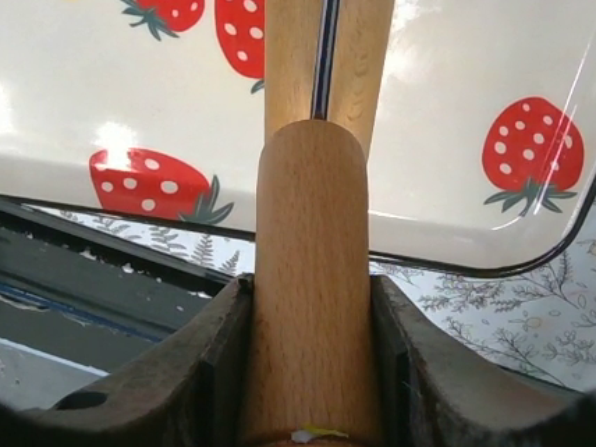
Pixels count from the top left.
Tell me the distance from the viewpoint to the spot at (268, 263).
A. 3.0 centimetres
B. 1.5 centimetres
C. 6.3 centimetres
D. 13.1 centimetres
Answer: D
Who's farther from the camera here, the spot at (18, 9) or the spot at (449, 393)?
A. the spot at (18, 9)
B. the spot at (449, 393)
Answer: A
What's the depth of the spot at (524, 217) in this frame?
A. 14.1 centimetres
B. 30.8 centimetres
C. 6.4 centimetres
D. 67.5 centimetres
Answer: B
